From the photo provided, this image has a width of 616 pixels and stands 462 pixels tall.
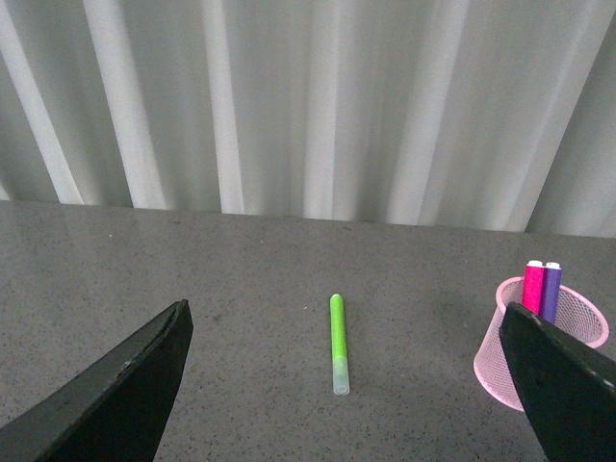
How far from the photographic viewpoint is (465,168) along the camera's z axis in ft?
2.123

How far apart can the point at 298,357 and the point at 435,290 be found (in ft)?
0.716

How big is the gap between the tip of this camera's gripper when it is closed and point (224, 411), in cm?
30.3

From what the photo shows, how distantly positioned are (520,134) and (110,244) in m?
0.644

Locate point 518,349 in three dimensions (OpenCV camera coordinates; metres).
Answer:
(0.051, 0.027, 0.092)

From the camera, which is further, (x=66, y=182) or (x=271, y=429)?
(x=66, y=182)

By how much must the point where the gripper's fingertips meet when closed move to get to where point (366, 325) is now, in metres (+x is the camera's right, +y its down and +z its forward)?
(0.060, 0.085, 0.354)

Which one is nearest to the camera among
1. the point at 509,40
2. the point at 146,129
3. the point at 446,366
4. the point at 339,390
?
the point at 339,390

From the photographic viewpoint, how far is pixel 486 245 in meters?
0.618

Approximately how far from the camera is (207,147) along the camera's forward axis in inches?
25.37

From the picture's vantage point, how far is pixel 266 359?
40.8 cm

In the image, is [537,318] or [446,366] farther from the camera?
[446,366]

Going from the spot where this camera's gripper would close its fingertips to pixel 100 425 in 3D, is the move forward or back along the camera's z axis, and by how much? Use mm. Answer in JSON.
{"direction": "back", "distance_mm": 38}

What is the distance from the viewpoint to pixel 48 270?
52.0cm

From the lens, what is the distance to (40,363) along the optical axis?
393 mm

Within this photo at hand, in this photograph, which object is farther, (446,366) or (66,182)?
(66,182)

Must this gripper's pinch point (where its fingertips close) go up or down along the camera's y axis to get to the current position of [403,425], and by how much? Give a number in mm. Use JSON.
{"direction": "down", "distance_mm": 152}

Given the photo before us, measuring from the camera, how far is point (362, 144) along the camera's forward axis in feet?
1.977

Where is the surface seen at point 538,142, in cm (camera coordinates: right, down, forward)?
(34.3, -14.0, 56.8)

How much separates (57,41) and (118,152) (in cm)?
17.5

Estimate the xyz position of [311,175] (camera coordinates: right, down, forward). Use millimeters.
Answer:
(5, -100, 633)

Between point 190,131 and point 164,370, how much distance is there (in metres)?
0.612

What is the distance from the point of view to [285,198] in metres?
0.704

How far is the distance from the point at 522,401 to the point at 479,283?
482mm

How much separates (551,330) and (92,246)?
617 millimetres

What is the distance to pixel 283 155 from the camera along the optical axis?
655 mm

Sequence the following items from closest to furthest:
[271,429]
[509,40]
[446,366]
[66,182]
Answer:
[271,429], [446,366], [509,40], [66,182]
